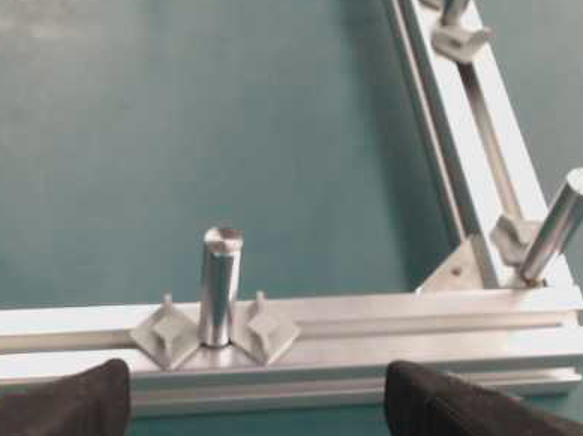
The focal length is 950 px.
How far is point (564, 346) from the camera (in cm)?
34.6
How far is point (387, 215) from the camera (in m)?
0.408
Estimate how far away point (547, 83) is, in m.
0.462
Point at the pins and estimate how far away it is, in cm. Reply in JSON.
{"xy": [218, 283], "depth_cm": 30.0}
